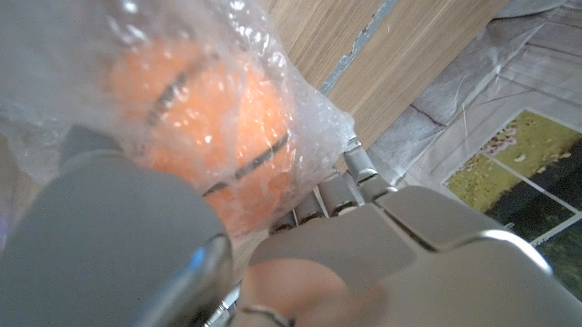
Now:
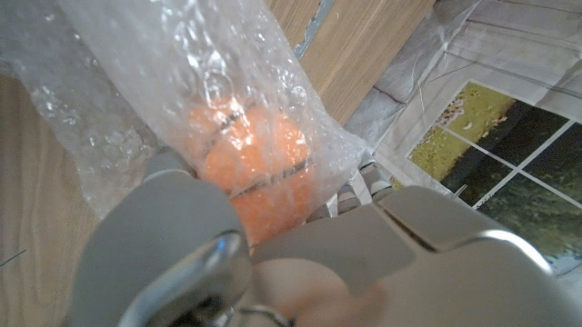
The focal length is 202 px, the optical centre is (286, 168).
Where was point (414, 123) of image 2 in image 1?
[454, 147]
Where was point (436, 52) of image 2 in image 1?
[486, 74]
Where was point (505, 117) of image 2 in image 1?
[568, 153]
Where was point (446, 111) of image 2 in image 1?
[494, 139]
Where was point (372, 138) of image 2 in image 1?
[404, 158]
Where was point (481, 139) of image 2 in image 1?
[536, 174]
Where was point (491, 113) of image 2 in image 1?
[550, 147]
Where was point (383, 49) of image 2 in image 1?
[427, 67]
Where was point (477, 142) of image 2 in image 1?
[531, 177]
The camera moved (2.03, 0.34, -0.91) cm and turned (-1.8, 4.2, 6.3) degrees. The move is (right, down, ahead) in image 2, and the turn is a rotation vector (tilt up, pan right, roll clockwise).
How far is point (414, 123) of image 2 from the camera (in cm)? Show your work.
In image 1: (454, 147)
Lens distortion: small
With the camera's turn undone = (454, 147) rotated by (1.8, -4.2, -6.3) degrees = (428, 125)
Disparity in x = 428 - 414 = 14 px
Pixels from centre = 428 - 286 = 142 px
Depth = (focal length × move right - pixels from centre × move ahead) / disparity = (202 × 2.03 - 142 × (-0.91)) / 14 = (410.06 - (-129.22)) / 14 = 539.28 / 14 = 38.5 cm
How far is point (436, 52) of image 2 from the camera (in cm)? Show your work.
In image 1: (486, 74)
Lens distortion: small, but non-square pixels can throw off triangulation
Depth by eye ≈ 36.7 cm
